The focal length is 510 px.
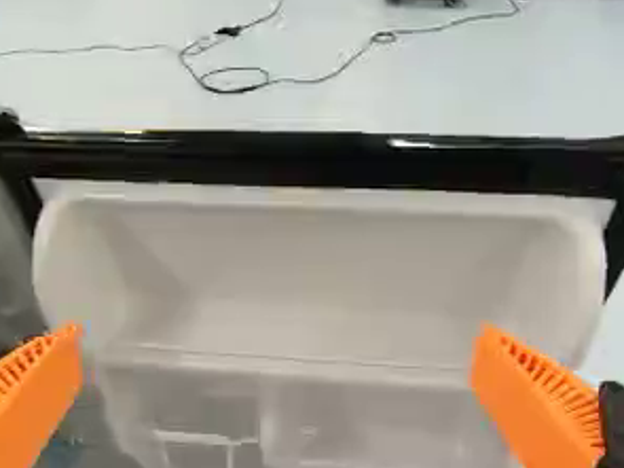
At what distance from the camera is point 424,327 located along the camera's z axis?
397 millimetres

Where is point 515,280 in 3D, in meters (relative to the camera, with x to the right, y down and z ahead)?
(0.140, 0.032, 0.361)

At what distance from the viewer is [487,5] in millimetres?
2851

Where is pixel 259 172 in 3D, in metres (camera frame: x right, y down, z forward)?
(-0.034, -0.040, 0.324)

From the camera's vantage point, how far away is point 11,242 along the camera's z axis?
1.261 feet

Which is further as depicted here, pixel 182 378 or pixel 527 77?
pixel 527 77

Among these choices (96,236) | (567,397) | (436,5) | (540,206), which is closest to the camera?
(567,397)

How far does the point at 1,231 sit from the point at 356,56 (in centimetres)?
222.0

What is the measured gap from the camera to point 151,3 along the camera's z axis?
3067 mm

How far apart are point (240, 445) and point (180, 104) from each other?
181.0 centimetres

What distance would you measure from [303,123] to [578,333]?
1698 millimetres

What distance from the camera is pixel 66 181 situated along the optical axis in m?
0.353

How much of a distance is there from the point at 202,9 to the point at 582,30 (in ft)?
6.741

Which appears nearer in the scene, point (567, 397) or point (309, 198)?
point (567, 397)

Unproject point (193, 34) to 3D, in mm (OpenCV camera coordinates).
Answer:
(-635, -1065, 2647)

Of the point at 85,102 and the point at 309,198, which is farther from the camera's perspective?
the point at 85,102

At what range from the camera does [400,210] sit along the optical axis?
0.318 metres

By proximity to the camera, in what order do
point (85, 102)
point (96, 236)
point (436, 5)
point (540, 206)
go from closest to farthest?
point (540, 206), point (96, 236), point (85, 102), point (436, 5)

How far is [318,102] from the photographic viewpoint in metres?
2.048

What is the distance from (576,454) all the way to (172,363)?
33.1cm

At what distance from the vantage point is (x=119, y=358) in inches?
15.94

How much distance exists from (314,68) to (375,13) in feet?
2.546

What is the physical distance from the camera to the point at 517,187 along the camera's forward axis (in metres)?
0.308
